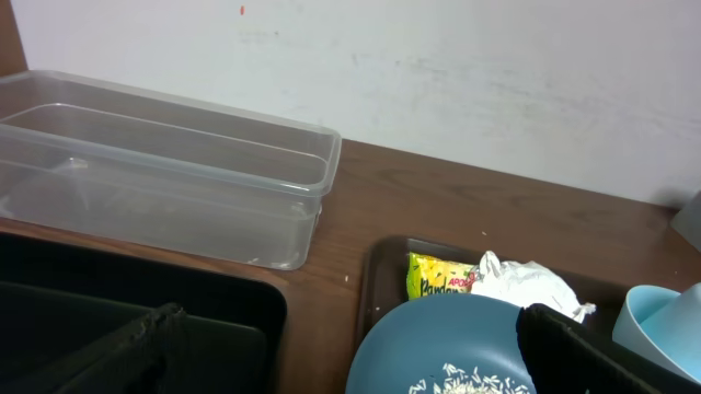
Depth of the point at (341, 246) from the viewer in cm? Answer: 37.9 centimetres
how much deeper in the frame is the point at (421, 50) than the point at (569, 349)
Measure in cm. Answer: 46.3 centimetres
Is it the case that the point at (31, 278) lies farther from the camera than the point at (113, 138)? Yes or no? Answer: no
Please report the distance between the lens and the point at (231, 278). Measure in cm. Answer: 25.8 centimetres
What distance separates the point at (590, 296) from the camera in cm? Answer: 39.0 centimetres
Give the 3D distance separating the point at (569, 349) and the point at (113, 138). Measure in cm. Answer: 47.1 centimetres
